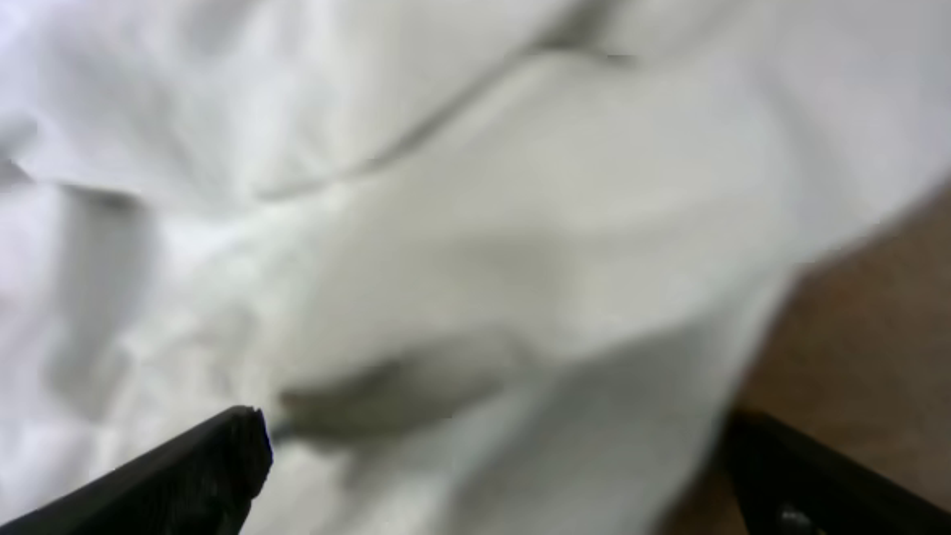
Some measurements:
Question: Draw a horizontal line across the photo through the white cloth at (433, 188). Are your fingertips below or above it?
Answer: below

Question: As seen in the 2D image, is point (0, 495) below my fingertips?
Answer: yes

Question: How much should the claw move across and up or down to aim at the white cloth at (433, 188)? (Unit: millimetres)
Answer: left: 14 and up: 34

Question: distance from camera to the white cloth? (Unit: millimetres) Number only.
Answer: 115

